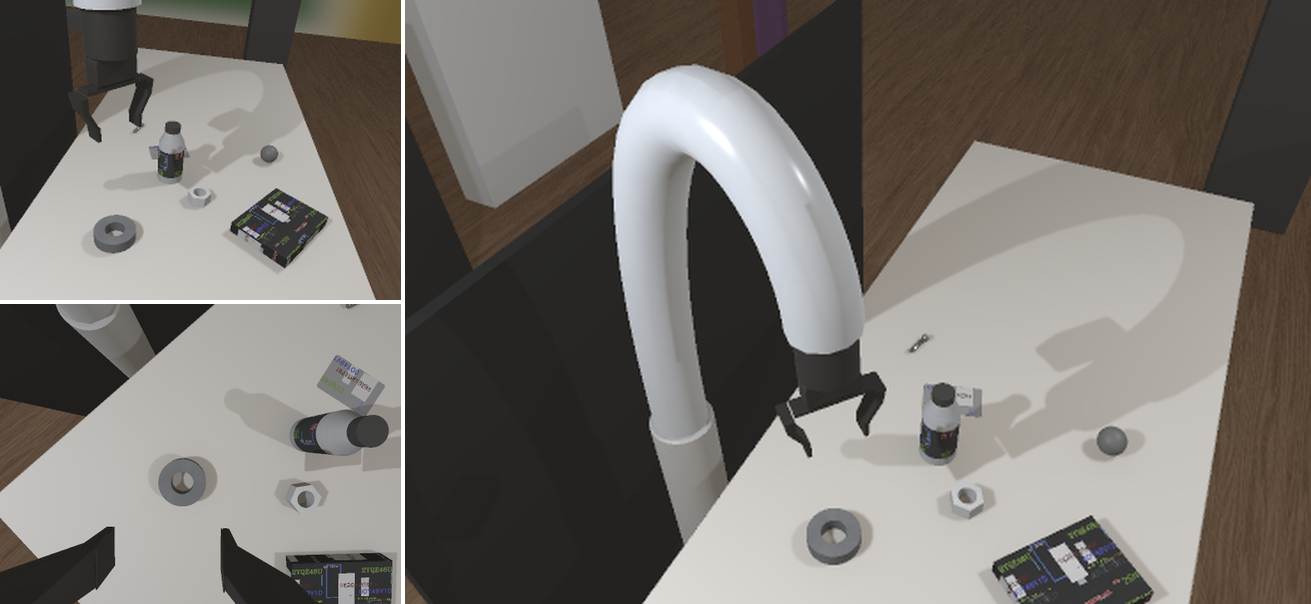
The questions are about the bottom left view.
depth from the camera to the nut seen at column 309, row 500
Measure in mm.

314 millimetres.

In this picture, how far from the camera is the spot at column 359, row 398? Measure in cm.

31.4 centimetres.

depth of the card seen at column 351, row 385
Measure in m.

0.313 metres.

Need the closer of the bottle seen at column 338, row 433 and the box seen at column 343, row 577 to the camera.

The bottle.

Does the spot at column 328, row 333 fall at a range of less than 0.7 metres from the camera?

Yep.

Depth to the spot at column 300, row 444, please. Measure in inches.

11.3 inches.

